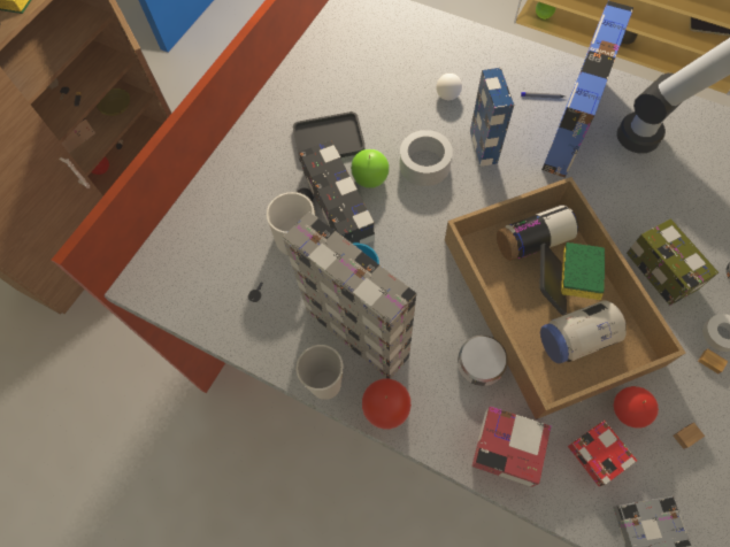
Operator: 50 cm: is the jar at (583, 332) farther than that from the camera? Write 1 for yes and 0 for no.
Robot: 1
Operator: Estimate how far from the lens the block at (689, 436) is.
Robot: 97.7 cm.
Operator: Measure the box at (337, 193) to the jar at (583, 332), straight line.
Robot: 51.4 cm.
